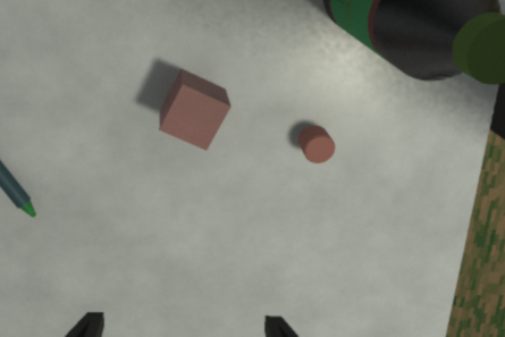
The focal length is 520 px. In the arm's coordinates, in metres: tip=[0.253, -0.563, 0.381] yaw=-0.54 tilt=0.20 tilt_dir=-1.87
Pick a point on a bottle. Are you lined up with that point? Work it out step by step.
Bottle: at (427, 16)
Going straight down, the gripper lands at: (172, 39)
Error right in the image ≈ 0.123 m
Error up in the image ≈ 0.047 m
Image right, in the arm's axes = (cos(yaw), sin(yaw)) = (cos(-0.54), sin(-0.54)) = (0.858, -0.514)
Image up, in the arm's axes = (-sin(yaw), cos(yaw)) = (0.514, 0.858)
Move = error right × image right + error up × image up = 0.123 × (0.858, -0.514) + 0.047 × (0.514, 0.858) = (0.130, -0.023) m
Target = tip + move = (0.253, -0.563) + (0.130, -0.023) = (0.383, -0.586) m
Length of the move = √(0.130² + (-0.023)²) = 0.132 m
Lined up (within 0.02 m)? 0.132 ≥ 0.02, so no
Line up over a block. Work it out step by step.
Block: at (194, 109)
Going straight down, the gripper lands at: (172, 39)
Error right in the image ≈ 0.016 m
Error up in the image ≈ -0.042 m
Image right, in the arm's axes = (cos(yaw), sin(yaw)) = (cos(-0.54), sin(-0.54)) = (0.858, -0.514)
Image up, in the arm's axes = (-sin(yaw), cos(yaw)) = (0.514, 0.858)
Move = error right × image right + error up × image up = 0.016 × (0.858, -0.514) + (-0.042) × (0.514, 0.858) = (-0.008, -0.044) m
Target = tip + move = (0.253, -0.563) + (-0.008, -0.044) = (0.245, -0.607) m
Length of the move = √((-0.008)² + (-0.044)²) = 0.045 m
Lined up before moving (within 0.02 m)? 0.045 ≥ 0.02, so no
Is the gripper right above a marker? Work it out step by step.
Marker: at (2, 176)
Going straight down, the gripper lands at: (172, 39)
Error right in the image ≈ -0.138 m
Error up in the image ≈ -0.112 m
Image right, in the arm's axes = (cos(yaw), sin(yaw)) = (cos(-0.54), sin(-0.54)) = (0.858, -0.514)
Image up, in the arm's axes = (-sin(yaw), cos(yaw)) = (0.514, 0.858)
Move = error right × image right + error up × image up = -0.138 × (0.858, -0.514) + (-0.112) × (0.514, 0.858) = (-0.176, -0.025) m
Target = tip + move = (0.253, -0.563) + (-0.176, -0.025) = (0.077, -0.588) m
Length of the move = √((-0.176)² + (-0.025)²) = 0.178 m
Lined up (within 0.02 m)? 0.178 ≥ 0.02, so no
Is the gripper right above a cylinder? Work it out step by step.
Cylinder: at (316, 144)
Going straight down, the gripper lands at: (172, 39)
Error right in the image ≈ 0.115 m
Error up in the image ≈ -0.078 m
Image right, in the arm's axes = (cos(yaw), sin(yaw)) = (cos(-0.54), sin(-0.54)) = (0.858, -0.514)
Image up, in the arm's axes = (-sin(yaw), cos(yaw)) = (0.514, 0.858)
Move = error right × image right + error up × image up = 0.115 × (0.858, -0.514) + (-0.078) × (0.514, 0.858) = (0.059, -0.126) m
Target = tip + move = (0.253, -0.563) + (0.059, -0.126) = (0.312, -0.689) m
Length of the move = √(0.059² + (-0.126)²) = 0.139 m
Lined up (within 0.02 m)? 0.139 ≥ 0.02, so no
